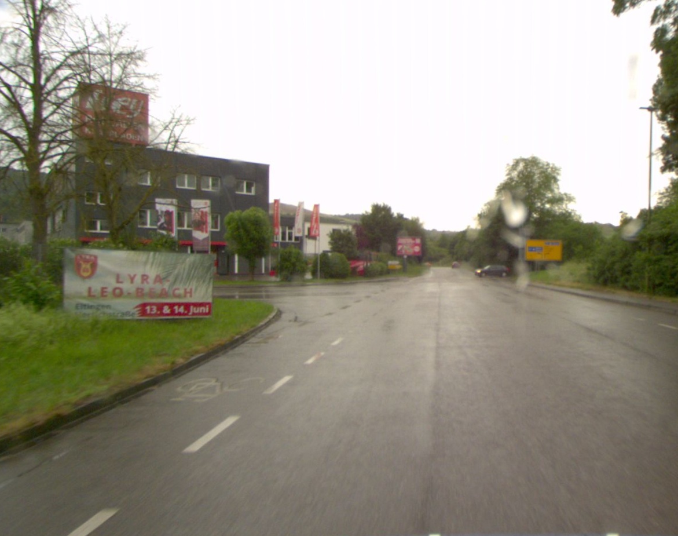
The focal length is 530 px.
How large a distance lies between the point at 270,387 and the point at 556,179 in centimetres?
6845

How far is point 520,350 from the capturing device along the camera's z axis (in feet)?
30.9

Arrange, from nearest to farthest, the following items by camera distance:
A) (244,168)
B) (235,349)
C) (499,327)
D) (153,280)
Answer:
(235,349) → (499,327) → (153,280) → (244,168)

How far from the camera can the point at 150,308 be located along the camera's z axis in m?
14.8

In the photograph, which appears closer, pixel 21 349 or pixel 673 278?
pixel 21 349

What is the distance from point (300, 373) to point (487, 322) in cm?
734

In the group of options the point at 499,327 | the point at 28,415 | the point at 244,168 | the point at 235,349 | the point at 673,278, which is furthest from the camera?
the point at 244,168

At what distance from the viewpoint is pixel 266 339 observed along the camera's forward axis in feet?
42.1

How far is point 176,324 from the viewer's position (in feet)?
49.4

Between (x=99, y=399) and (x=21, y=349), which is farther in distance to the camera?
(x=21, y=349)

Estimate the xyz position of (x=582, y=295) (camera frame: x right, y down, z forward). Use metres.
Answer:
(12.00, 1.37, 24.03)

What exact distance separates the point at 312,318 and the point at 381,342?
6306 millimetres

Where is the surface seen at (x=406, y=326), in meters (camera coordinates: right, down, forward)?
(1.92, 1.57, 13.97)

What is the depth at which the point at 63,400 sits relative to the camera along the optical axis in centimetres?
688

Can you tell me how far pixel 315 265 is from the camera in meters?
52.4

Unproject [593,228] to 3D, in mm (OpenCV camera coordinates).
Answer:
(28380, -4437, 54156)

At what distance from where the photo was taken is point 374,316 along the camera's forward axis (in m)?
17.2

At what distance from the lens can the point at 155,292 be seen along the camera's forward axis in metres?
14.8

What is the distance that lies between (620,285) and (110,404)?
23855mm

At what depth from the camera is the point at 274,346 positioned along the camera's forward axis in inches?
457

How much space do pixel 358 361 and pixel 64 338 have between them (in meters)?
6.06

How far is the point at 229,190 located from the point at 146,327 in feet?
150

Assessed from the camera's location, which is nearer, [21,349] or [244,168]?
[21,349]
